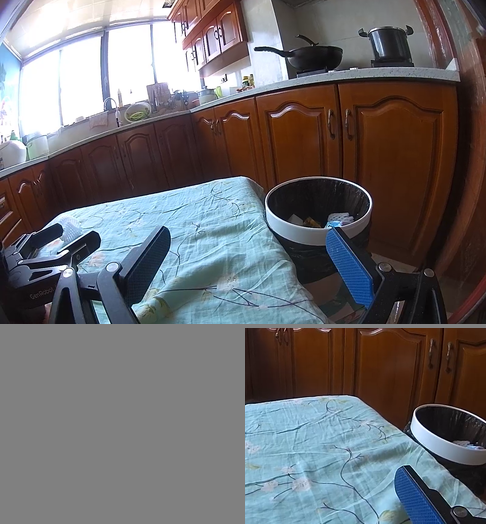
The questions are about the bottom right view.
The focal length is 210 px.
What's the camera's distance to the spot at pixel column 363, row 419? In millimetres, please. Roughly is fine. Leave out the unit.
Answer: 446
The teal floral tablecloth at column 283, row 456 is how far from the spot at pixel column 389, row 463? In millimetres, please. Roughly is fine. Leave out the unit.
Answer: 165
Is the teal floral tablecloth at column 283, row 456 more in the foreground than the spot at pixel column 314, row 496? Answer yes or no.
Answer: No
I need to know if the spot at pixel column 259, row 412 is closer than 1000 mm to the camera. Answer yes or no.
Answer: Yes
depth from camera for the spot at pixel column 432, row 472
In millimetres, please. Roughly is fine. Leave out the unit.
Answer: 306
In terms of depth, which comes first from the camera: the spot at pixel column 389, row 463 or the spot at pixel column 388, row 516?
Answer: spot at pixel column 388, row 516
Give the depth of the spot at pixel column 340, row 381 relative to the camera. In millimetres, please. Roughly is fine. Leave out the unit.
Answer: 1032
